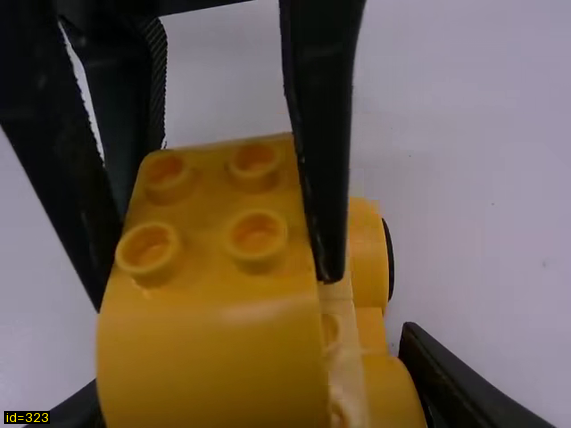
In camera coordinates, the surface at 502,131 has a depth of 16cm.
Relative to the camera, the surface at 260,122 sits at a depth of 17cm.
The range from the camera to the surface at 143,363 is 5cm.
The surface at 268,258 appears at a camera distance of 5cm.
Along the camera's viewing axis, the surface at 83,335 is 11cm out.
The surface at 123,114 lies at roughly 8cm from the camera.
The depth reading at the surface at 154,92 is 8cm.
